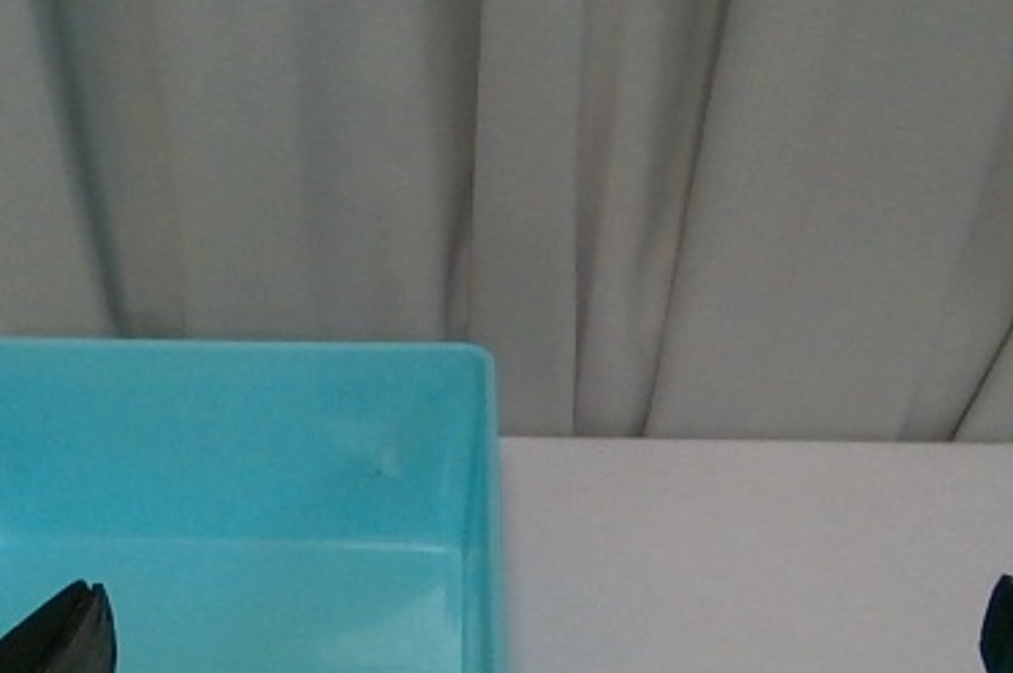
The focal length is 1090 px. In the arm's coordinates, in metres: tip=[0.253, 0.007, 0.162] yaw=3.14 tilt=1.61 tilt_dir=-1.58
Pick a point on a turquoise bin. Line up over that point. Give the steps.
Turquoise bin: at (218, 595)
Where the gripper would land: below the image
Error right in the image ≈ -0.093 m
Error up in the image ≈ 0.280 m
Image right, in the arm's axes = (cos(yaw), sin(yaw)) = (cos(3.14), sin(3.14)) = (-1.000, 0.002)
Image up, in the arm's axes = (-sin(yaw), cos(yaw)) = (-0.002, -1.000)
Move = error right × image right + error up × image up = -0.093 × (-1.000, 0.002) + 0.280 × (-0.002, -1.000) = (0.092, -0.280) m
Goal = tip + move = (0.253, 0.007) + (0.092, -0.280) = (0.345, -0.273) m
Distance to move = √(0.092² + (-0.280)²) = 0.295 m
Already lined up (within 0.02 m)? 0.295 ≥ 0.02, so no
